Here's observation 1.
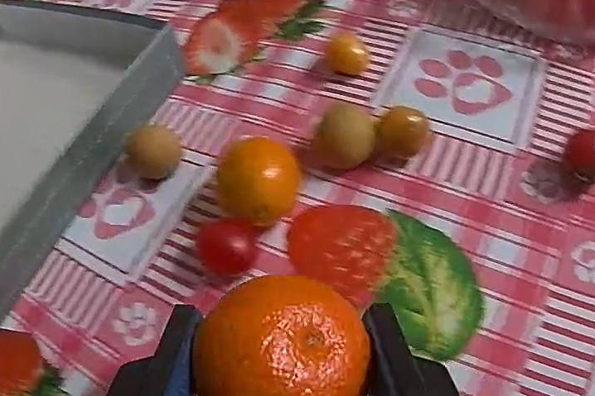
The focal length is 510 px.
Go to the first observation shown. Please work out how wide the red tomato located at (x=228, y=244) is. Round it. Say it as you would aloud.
One inch.
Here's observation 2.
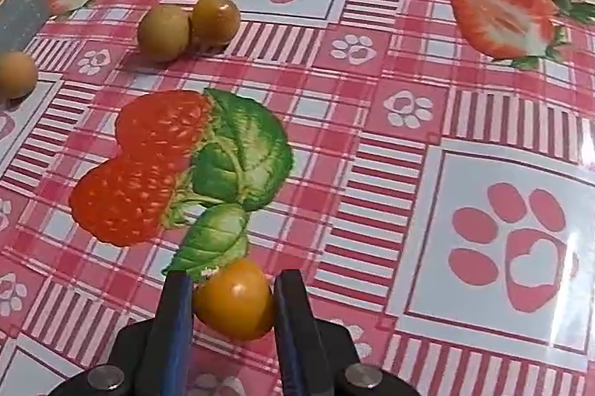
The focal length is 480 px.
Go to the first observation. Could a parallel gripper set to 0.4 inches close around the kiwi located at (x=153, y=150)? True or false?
False.
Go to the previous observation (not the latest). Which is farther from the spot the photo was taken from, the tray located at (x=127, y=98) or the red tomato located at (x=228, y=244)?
The tray.
